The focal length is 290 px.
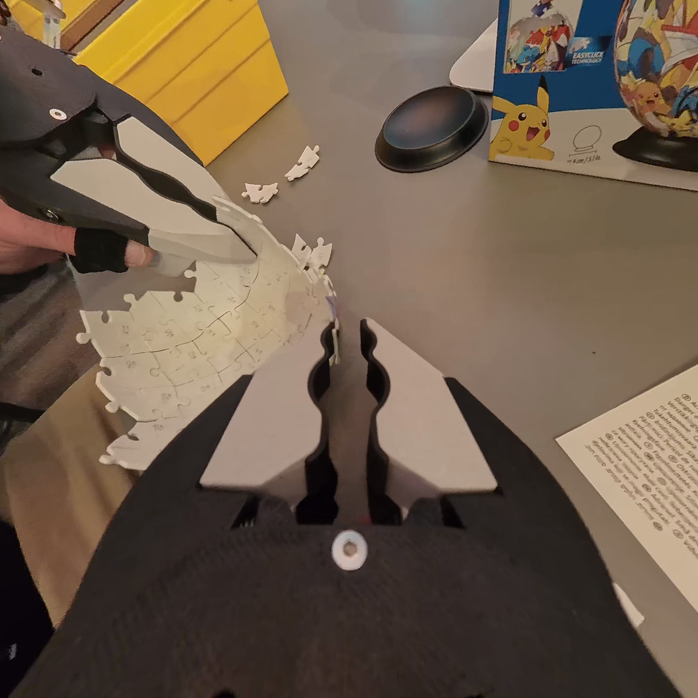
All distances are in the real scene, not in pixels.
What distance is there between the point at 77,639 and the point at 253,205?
0.32 metres

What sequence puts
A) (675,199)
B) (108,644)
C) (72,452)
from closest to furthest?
(108,644) < (675,199) < (72,452)

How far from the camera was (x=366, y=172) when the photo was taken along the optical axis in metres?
0.26

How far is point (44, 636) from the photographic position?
0.578ft

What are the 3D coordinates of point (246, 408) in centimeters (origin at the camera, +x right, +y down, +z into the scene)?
(-2.9, 1.7, 8.3)

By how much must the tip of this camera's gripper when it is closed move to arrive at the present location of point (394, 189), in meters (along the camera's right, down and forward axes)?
(0.037, -0.114, 0.084)

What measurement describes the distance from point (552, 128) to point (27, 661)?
42.6 centimetres

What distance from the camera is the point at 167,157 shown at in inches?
6.52

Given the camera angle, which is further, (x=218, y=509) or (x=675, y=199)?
(x=675, y=199)

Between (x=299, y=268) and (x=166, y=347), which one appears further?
(x=166, y=347)

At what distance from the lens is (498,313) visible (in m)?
0.17

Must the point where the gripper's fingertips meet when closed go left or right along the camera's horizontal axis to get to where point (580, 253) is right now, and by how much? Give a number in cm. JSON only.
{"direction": "right", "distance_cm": 13.1}

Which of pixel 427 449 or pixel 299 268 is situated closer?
pixel 427 449

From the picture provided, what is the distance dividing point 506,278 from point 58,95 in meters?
0.25

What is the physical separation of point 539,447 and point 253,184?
0.33 metres

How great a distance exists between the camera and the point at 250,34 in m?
0.30

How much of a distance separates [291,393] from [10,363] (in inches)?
101.73

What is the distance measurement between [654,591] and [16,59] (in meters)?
0.35

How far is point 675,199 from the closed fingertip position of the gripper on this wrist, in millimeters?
190

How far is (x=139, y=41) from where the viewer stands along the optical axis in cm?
38.6

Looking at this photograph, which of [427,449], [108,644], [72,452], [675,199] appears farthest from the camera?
[72,452]

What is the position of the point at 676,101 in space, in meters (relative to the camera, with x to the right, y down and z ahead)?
(0.150, -0.114, 0.134)

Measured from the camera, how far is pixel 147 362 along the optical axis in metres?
0.17

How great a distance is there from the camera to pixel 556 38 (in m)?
0.14

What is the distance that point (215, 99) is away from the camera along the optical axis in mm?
319

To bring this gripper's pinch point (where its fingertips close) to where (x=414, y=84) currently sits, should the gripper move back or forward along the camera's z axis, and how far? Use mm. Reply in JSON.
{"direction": "forward", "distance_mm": 127}

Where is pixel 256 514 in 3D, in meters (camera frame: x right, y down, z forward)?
(-0.019, 0.035, 0.061)
